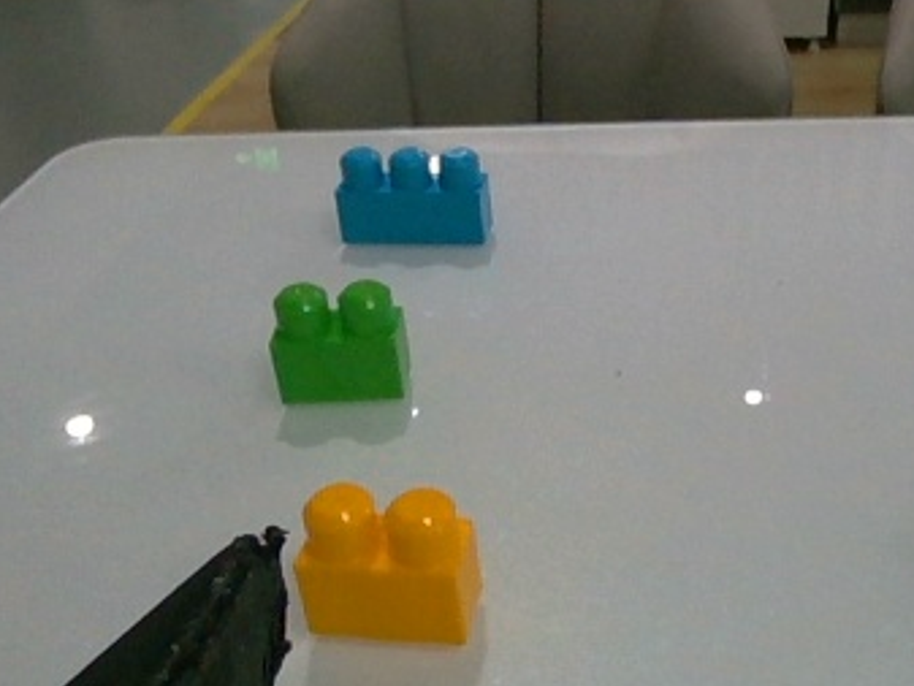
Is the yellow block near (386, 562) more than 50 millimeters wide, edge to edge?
yes
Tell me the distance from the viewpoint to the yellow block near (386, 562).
15.7 inches
